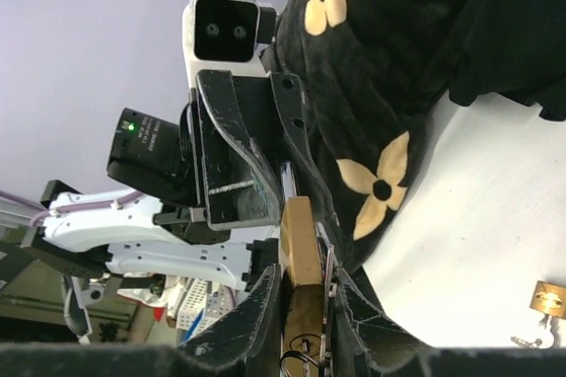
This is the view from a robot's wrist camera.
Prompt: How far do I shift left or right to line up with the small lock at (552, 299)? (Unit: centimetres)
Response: 20.5 cm right.

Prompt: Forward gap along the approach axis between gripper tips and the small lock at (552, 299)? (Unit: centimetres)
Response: 8.1 cm.

